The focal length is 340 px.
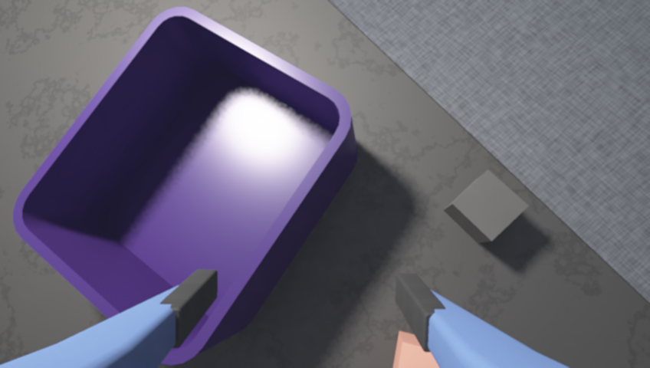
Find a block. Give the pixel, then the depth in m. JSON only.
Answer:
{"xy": [485, 208], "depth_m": 0.227}

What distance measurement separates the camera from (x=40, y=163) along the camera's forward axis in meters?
0.326

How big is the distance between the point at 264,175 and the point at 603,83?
1099mm

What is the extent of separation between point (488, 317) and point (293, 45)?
0.893 ft

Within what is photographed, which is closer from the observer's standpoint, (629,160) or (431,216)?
(431,216)

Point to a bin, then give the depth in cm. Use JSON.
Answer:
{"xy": [190, 175], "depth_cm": 29.7}

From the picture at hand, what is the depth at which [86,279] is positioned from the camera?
0.703 ft

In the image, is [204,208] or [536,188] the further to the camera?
[536,188]

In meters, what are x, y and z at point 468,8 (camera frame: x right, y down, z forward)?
(0.445, -0.542, 1.061)

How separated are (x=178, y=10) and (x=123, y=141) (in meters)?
0.109

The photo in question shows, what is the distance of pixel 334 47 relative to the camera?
305 millimetres

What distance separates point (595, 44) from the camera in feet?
3.220

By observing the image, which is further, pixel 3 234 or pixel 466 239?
pixel 3 234

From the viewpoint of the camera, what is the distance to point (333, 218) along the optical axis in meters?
0.274

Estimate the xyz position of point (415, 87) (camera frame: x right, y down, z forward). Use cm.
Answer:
(7.6, -8.1, 28.6)

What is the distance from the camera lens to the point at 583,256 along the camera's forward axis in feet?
0.795

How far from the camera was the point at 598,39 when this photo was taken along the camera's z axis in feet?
3.226

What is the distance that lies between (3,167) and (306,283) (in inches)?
12.46

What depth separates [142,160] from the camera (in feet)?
0.989
